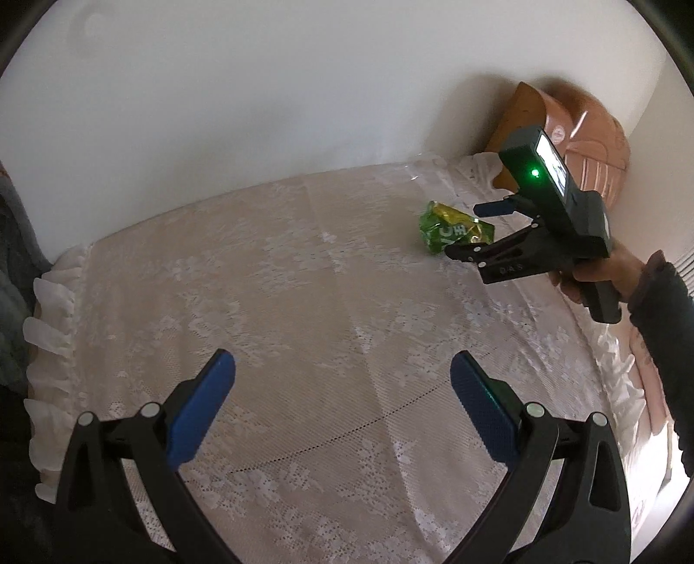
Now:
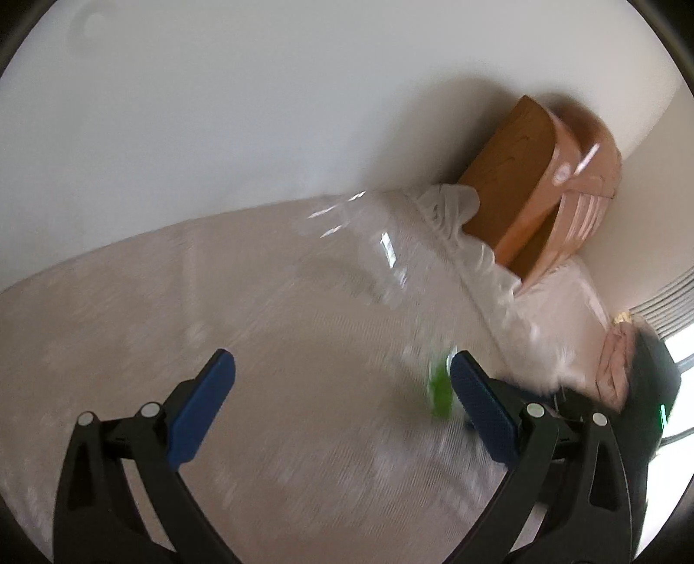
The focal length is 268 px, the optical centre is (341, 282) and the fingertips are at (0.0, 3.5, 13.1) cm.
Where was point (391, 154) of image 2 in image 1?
[437, 131]
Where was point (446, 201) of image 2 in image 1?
[478, 165]
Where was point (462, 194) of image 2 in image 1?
[488, 158]
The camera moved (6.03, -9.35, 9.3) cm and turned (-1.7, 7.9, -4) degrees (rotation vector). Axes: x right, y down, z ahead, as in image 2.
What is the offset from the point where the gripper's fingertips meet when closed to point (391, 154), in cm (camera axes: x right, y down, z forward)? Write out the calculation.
In image 1: (437, 131)
Lens distortion: too large to triangulate
Depth by eye ≈ 25.8 cm
Right of the camera ≈ 5.3 cm
Down from the camera ≈ -13.7 cm
From the fingertips = (right, down, depth) - fingertips = (5.3, -13.7, 25.8) - (0.0, 3.5, 13.1) = (5.3, -17.2, 12.7) cm
Would the fingertips close on that exact spot? no
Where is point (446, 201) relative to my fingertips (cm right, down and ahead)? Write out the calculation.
In image 1: (478, 165)
Lens distortion: too large to triangulate
Depth by eye ≈ 30.8 cm
Right of the camera ≈ 13.1 cm
Down from the camera ≈ -10.2 cm
From the fingertips = (right, down, depth) - fingertips = (13.1, -10.2, 30.8) - (0.0, 3.5, 13.1) = (13.1, -13.7, 17.7) cm
Would the fingertips close on that exact spot? no
